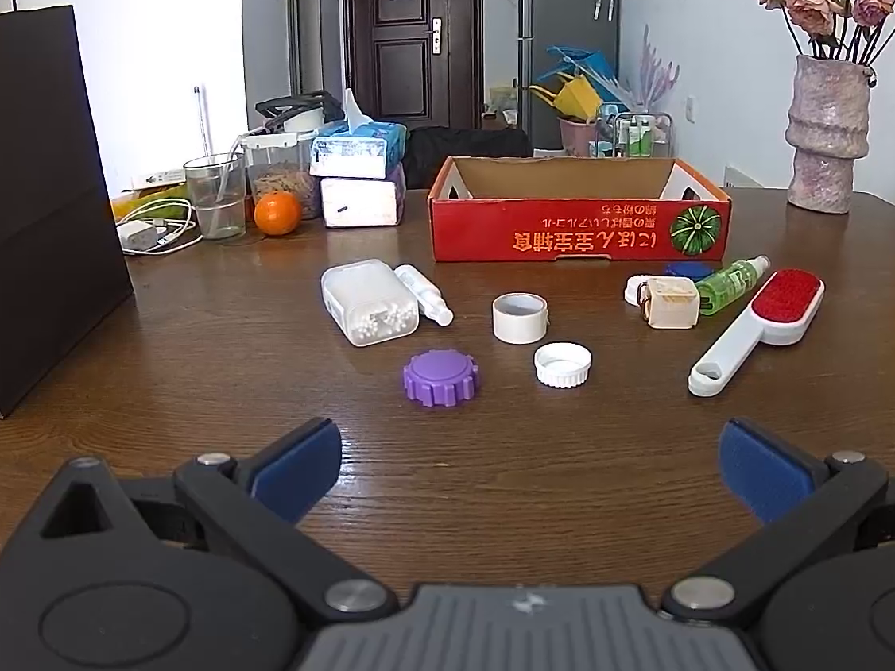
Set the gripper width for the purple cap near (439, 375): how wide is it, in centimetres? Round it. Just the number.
5
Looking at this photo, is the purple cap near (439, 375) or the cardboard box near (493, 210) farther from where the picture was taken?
cardboard box
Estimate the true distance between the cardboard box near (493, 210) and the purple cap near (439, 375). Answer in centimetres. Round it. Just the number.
25
